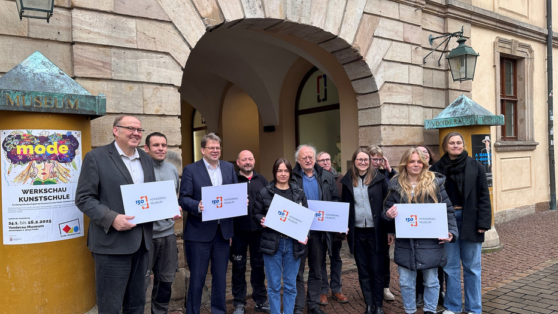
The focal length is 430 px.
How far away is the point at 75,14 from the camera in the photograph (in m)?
4.42

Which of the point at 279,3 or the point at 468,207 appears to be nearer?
the point at 468,207

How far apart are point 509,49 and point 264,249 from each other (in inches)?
337

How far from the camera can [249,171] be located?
4662mm

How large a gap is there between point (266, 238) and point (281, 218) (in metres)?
0.25

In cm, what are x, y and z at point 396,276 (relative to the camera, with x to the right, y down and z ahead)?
(156, 158, 580)

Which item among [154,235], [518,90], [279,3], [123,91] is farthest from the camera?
[518,90]

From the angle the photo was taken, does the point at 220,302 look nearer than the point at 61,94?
No

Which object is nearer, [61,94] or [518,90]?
[61,94]

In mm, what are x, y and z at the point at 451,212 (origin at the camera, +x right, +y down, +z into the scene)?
(1557, 496, 3931)

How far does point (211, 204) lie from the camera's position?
12.7 ft

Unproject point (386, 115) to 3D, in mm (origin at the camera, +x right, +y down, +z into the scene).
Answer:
(1786, -687, 7218)

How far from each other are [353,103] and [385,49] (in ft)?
3.88

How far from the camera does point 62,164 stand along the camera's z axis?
335cm

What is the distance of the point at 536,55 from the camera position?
10.7 metres

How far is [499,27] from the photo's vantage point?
9400mm

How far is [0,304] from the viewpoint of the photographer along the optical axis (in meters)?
3.23

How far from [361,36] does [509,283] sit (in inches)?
161

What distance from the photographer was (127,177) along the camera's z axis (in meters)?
3.20

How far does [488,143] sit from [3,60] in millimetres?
6590

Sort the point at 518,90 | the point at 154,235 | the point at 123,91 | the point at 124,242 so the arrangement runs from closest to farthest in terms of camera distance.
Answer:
1. the point at 124,242
2. the point at 154,235
3. the point at 123,91
4. the point at 518,90

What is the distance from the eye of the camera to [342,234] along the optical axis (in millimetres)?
4447

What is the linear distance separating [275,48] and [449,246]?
254 inches
